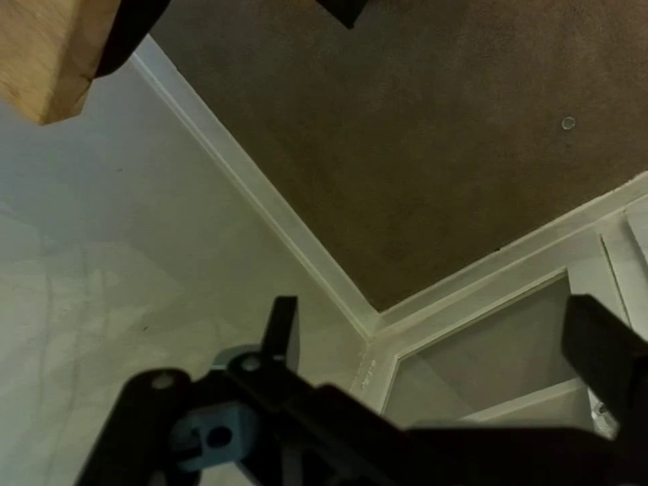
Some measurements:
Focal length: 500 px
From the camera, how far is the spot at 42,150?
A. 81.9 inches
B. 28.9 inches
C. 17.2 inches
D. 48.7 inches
B. 28.9 inches
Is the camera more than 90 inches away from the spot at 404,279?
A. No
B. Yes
A. No
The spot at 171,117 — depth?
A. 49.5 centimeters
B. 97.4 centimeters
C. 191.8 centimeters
B. 97.4 centimeters
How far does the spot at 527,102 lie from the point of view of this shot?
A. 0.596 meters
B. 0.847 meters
B. 0.847 meters
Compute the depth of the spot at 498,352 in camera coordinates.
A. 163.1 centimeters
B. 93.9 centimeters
B. 93.9 centimeters
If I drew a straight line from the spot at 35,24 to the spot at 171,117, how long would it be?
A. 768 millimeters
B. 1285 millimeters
A. 768 millimeters
